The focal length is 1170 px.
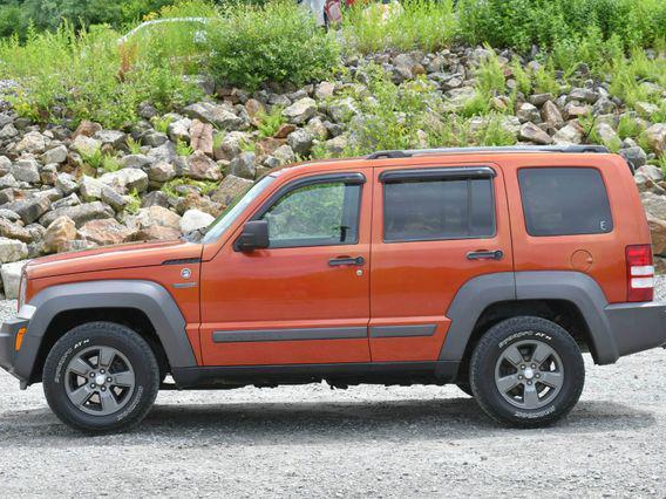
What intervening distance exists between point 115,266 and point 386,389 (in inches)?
114

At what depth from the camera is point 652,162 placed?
16748 millimetres

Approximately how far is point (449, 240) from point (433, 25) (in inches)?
511

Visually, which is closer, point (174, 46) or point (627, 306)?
point (627, 306)

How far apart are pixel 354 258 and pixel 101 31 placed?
13.3 metres

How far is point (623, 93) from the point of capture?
18123 mm

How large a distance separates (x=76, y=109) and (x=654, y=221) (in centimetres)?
849

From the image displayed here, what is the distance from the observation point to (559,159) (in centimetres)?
779

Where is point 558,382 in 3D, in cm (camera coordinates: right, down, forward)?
(146, 86, 756)

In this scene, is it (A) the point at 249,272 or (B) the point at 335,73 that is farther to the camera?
(B) the point at 335,73

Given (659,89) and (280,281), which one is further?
(659,89)

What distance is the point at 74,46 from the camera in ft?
61.4

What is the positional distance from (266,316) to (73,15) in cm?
2471

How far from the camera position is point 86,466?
667cm

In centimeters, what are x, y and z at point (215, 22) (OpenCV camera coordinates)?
(-187, -360, 1854)

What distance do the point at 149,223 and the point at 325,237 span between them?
7830 mm

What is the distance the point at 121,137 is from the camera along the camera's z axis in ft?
55.3

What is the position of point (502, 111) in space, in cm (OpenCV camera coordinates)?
(253, -206, 1746)

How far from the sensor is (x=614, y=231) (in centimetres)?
766

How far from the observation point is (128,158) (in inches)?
646

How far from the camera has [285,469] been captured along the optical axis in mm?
6577
